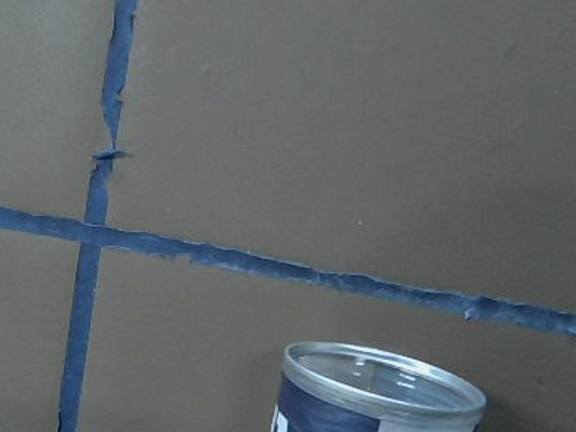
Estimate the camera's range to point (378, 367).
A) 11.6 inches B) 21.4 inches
A
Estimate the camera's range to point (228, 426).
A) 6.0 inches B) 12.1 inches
B
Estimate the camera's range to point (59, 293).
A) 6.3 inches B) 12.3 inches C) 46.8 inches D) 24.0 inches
B
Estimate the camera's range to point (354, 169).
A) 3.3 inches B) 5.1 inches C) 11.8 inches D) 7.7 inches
C
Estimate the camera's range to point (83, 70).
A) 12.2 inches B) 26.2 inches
A
